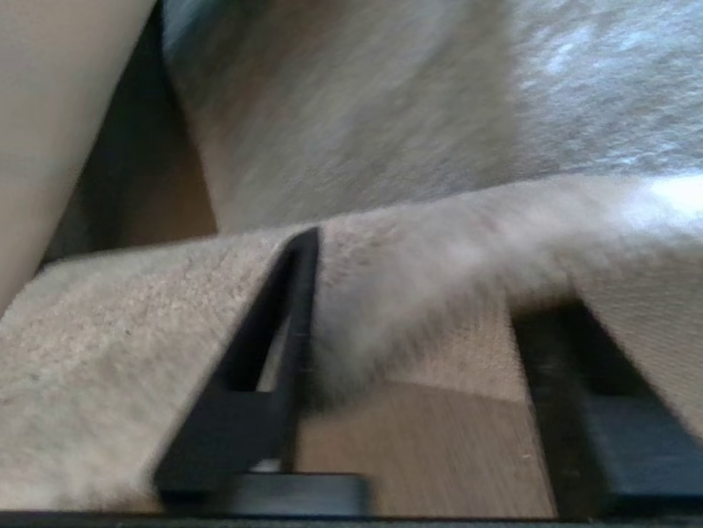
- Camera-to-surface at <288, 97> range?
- 0.404 m from the camera.
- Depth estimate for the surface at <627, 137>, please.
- Estimated at 0.205 m.
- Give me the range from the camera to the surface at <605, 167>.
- Close to 0.213 m.
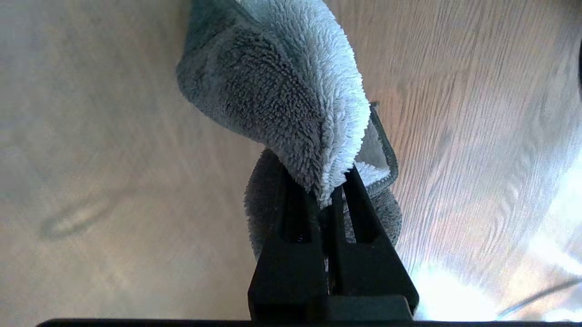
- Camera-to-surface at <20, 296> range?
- 0.265 m from the camera.
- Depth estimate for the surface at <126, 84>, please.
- Estimated at 0.210 m.
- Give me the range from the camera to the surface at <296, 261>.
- Close to 0.078 m.
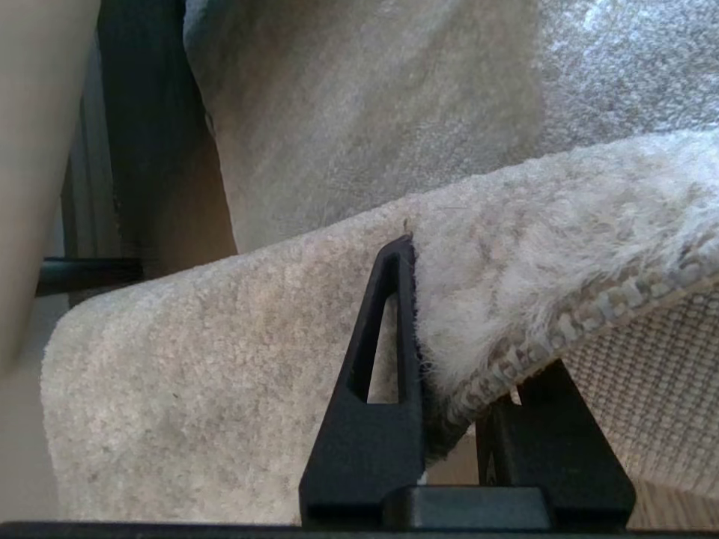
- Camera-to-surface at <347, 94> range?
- 0.319 m from the camera.
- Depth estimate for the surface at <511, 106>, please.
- Estimated at 0.216 m.
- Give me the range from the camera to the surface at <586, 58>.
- Close to 0.187 m.
